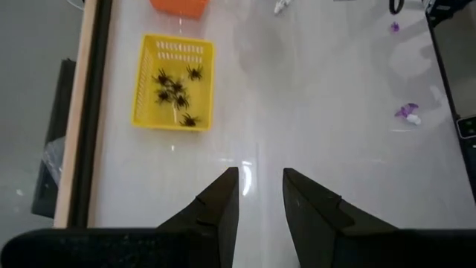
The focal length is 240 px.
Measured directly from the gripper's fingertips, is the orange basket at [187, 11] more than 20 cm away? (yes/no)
yes
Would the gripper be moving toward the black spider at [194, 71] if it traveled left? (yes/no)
yes
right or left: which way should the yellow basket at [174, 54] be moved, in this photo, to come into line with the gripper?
right
